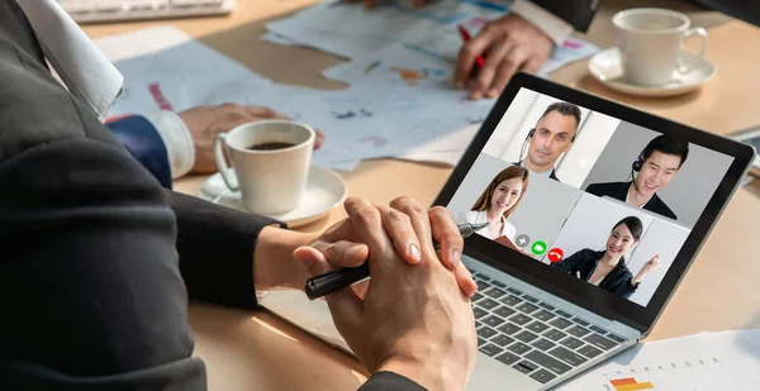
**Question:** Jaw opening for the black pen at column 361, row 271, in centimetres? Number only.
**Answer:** 1

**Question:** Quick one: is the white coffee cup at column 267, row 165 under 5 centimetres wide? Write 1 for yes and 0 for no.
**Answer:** 0

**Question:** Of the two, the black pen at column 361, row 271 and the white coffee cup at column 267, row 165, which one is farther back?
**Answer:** white coffee cup

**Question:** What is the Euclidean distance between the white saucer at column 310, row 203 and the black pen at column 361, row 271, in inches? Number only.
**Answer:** 10

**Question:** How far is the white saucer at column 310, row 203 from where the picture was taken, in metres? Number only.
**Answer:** 1.31

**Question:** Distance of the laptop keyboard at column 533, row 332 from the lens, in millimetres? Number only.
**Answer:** 1097

